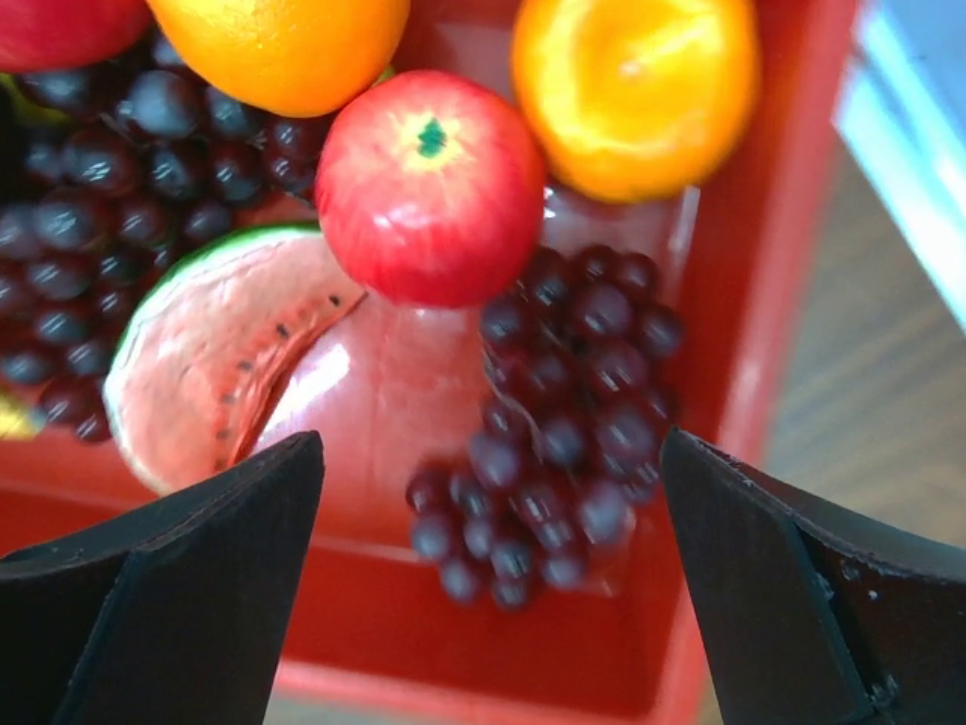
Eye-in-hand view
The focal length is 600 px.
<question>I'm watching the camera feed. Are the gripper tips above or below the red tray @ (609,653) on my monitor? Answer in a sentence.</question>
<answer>The gripper tips appear above the red tray @ (609,653) in the picture.</answer>
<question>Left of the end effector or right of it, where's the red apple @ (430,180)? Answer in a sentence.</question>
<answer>I'd say left.</answer>
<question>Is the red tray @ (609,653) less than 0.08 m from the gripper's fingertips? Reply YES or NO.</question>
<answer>NO</answer>
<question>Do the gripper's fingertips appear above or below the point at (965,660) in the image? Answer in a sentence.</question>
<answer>In the image, the gripper's fingertips are above the point at (965,660).</answer>
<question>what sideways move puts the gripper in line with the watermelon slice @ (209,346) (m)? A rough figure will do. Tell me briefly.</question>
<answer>0.11 m left, more or less.</answer>
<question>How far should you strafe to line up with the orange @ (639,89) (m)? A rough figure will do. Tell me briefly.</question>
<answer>Around 0.05 m right.</answer>
